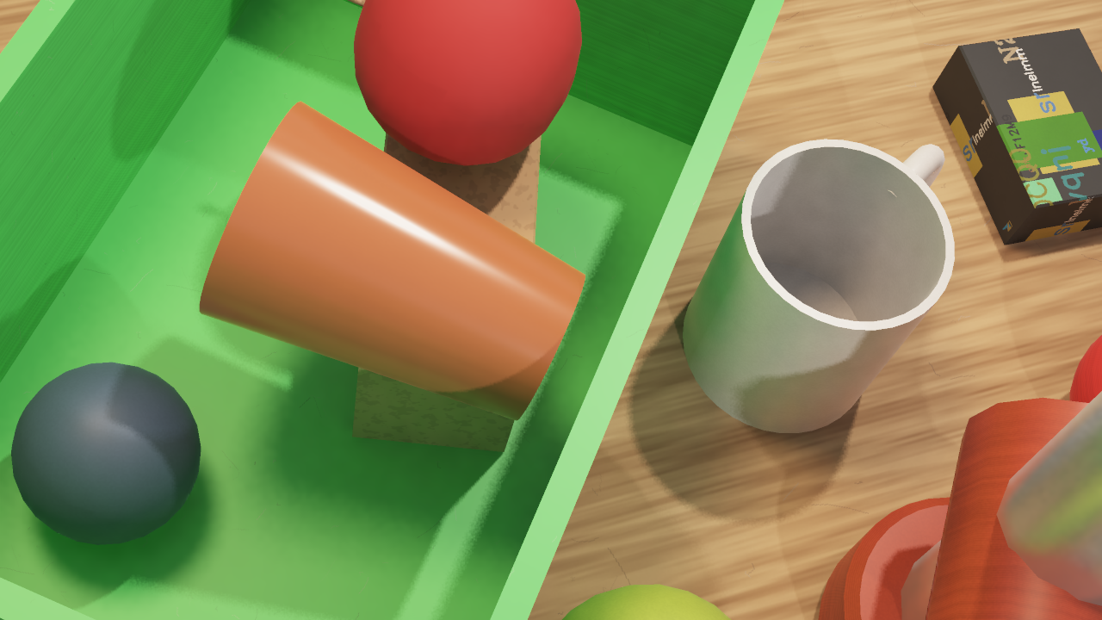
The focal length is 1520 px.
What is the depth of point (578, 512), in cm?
52.4
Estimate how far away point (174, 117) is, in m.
0.569
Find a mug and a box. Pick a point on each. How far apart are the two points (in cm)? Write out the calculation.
Mug: at (835, 261), depth: about 56.4 cm
Box: at (1030, 130), depth: about 59.3 cm
Offset across the image: about 9.7 cm
Depth offset = 59.3 - 56.4 = 2.9 cm
Total distance = sqrt(offset across the image^2 + depth offset^2) = sqrt(9.7^2 + 2.9^2) = 10.1 cm
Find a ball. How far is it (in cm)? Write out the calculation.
Position in the image: (106, 453)
Opposite edges: (14, 437), (198, 470)
Span in pixels = sqrt((198 - 14)^2 + (470 - 437)^2) = 187 px
Actual span: about 5.5 cm
Depth = focal length * actual span / span in pixels = 1520 * 5.5 / 187 = 44.7 cm
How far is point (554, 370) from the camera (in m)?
0.544
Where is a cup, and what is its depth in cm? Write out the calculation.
Position in the image: (387, 271)
Opposite edges: (237, 200), (551, 357)
Span in pixels = sqrt((551 - 237)^2 + (357 - 200)^2) = 351 px
Actual span: about 9.7 cm
Depth = focal length * actual span / span in pixels = 1520 * 9.7 / 351 = 42.0 cm
